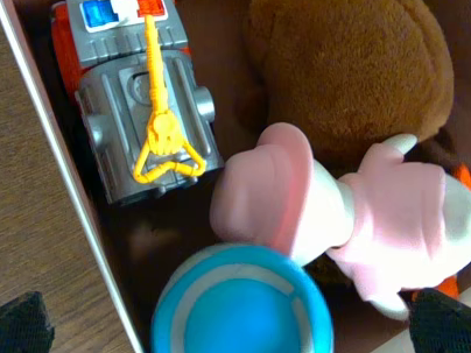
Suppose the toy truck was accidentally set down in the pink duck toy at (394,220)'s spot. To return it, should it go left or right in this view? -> left
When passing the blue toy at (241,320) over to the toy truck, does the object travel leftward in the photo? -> yes
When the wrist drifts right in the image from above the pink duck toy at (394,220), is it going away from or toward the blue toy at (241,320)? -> away from
